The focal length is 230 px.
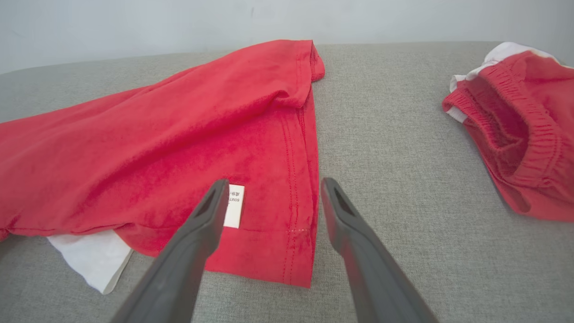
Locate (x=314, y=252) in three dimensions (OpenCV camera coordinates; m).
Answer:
(0.020, 0.066, 0.161)

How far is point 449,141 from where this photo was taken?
212 mm

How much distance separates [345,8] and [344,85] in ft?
0.839

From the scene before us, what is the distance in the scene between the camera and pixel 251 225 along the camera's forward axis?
0.170 meters

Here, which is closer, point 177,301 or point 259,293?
point 177,301

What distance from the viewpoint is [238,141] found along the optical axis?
0.688ft

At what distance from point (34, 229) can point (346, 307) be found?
0.246 metres

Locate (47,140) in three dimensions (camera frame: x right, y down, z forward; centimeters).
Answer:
(-20.3, -1.8, 18.4)

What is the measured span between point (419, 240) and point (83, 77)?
47.7 cm

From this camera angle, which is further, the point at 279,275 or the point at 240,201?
the point at 240,201

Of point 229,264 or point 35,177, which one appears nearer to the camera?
point 229,264

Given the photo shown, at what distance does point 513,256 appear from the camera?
15.2 cm

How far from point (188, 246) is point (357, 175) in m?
0.156

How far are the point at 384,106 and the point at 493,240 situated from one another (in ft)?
0.490

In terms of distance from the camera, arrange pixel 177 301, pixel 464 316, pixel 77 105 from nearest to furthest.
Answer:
pixel 177 301 → pixel 464 316 → pixel 77 105

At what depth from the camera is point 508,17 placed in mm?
415

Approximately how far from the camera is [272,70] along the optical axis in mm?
260

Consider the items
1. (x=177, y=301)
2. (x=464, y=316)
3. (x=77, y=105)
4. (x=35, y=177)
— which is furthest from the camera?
(x=77, y=105)

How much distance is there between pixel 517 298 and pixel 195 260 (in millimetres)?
204

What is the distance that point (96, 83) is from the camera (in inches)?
12.55

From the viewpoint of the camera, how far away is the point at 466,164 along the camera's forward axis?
0.196 meters

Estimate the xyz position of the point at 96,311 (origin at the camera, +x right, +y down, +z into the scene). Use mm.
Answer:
(-140, 110, 150)

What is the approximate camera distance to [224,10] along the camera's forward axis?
45.1cm
